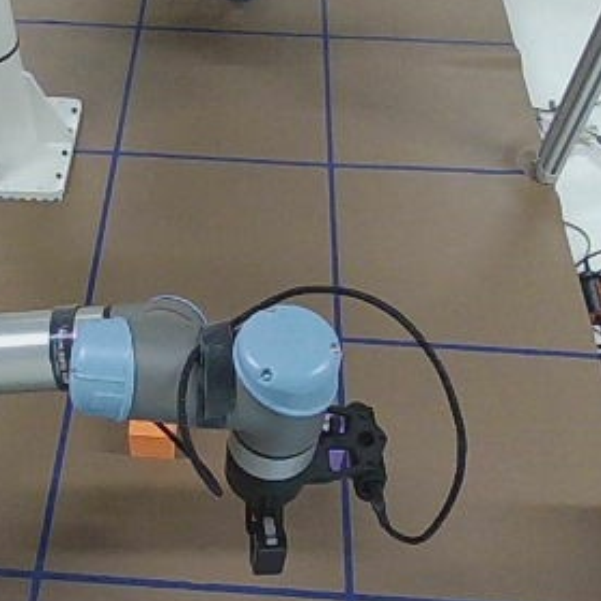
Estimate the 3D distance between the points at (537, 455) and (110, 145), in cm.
91.2
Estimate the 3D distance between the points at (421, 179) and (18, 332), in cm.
98.2
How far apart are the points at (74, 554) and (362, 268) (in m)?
0.658
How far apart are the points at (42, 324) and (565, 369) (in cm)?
85.9
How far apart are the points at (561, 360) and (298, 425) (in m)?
0.798
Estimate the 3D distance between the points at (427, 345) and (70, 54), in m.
0.963
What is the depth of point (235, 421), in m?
0.574
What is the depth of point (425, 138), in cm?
150.5
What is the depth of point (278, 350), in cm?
54.6
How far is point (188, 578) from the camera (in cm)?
101.6
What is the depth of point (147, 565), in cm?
102.9
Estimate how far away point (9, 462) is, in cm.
111.2
